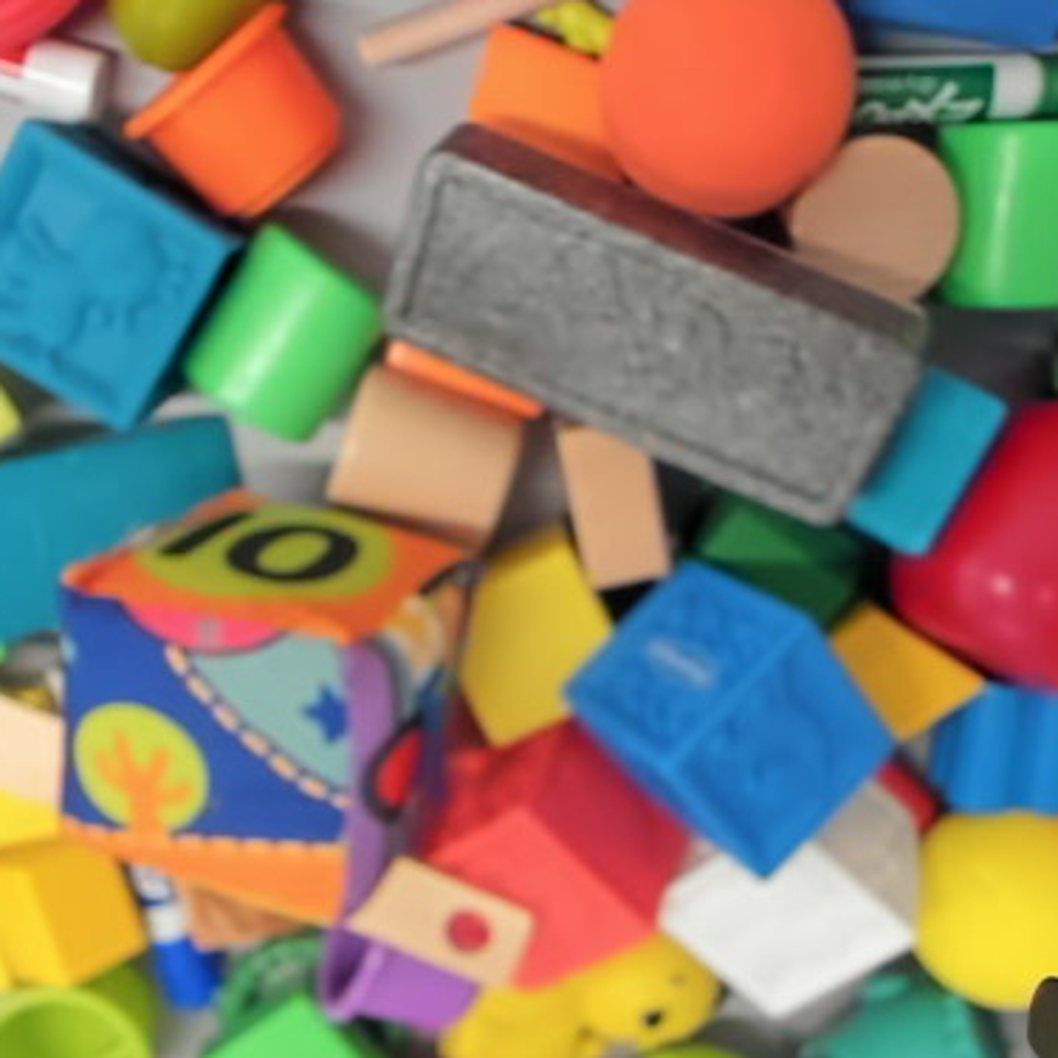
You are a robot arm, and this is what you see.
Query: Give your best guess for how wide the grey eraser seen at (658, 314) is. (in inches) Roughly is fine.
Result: 2
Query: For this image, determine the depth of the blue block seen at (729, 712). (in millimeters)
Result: 354
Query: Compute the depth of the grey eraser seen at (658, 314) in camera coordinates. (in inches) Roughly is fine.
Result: 13
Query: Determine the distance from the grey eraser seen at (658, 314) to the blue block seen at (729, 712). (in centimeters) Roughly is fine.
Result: 10
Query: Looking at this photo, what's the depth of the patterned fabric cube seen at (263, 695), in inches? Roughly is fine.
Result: 13
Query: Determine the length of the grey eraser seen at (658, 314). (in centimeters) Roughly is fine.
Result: 13
